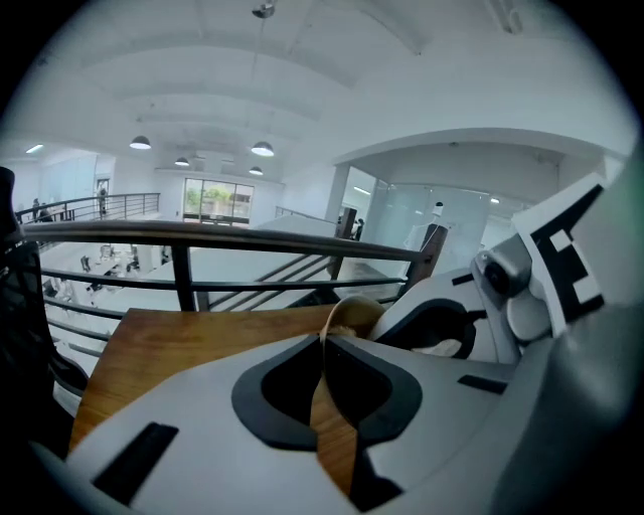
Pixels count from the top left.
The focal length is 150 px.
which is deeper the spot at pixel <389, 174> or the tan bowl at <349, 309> the spot at pixel <389, 174>
